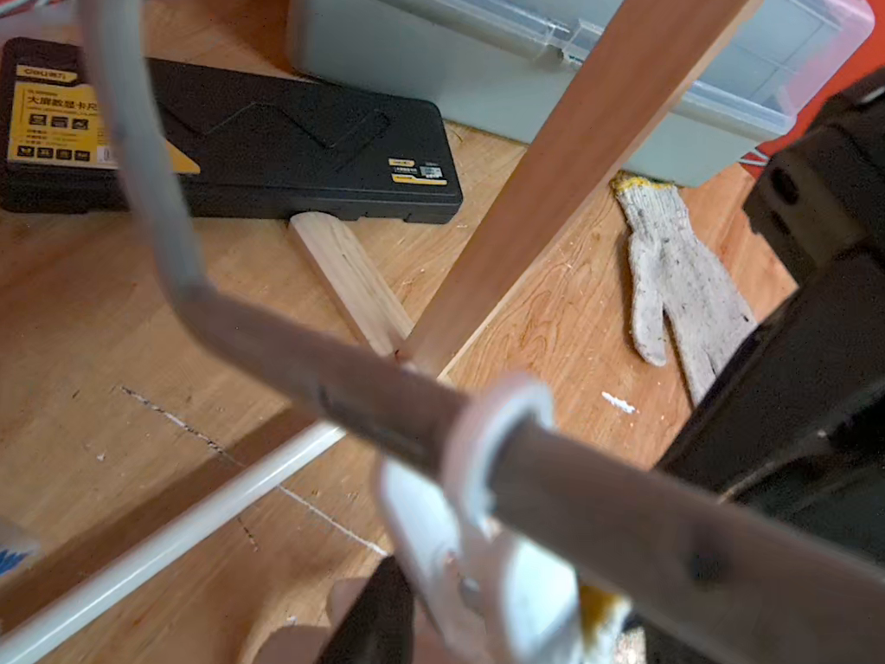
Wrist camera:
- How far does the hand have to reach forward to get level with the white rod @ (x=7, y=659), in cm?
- 5.9 cm
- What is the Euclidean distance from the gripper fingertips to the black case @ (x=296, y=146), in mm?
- 311 mm
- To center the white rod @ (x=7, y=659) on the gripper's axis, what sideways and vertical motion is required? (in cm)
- 18.0 cm to the left; 12.3 cm down
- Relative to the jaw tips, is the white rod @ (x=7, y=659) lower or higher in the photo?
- lower
